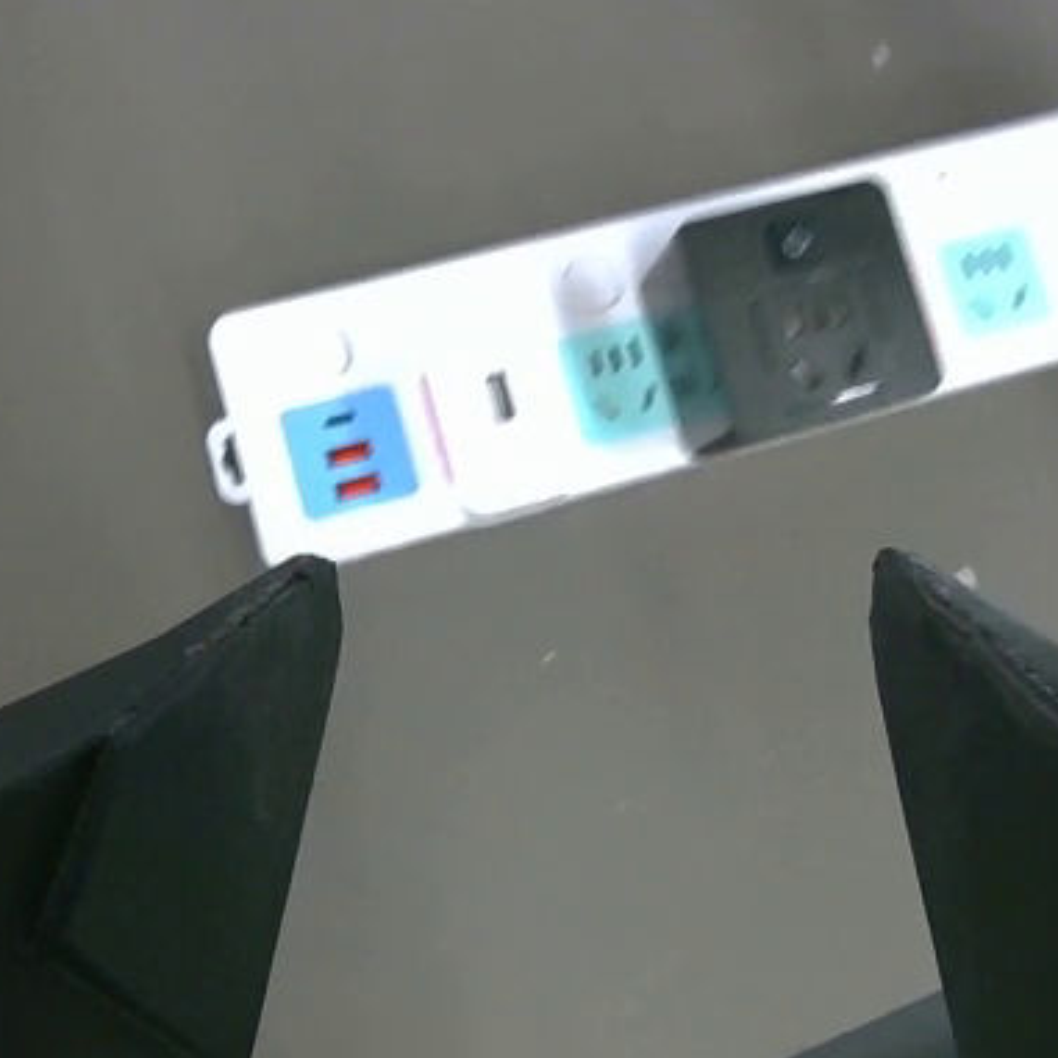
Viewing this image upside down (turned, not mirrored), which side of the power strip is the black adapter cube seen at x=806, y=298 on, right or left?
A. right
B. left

B

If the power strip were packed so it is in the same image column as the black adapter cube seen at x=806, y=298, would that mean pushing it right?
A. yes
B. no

A

